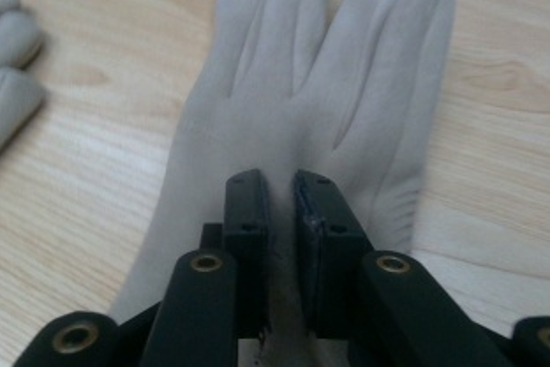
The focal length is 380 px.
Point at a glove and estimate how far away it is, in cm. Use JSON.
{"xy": [312, 97], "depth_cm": 11.4}
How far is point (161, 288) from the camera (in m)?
0.09
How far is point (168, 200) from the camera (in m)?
0.11
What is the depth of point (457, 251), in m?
0.12
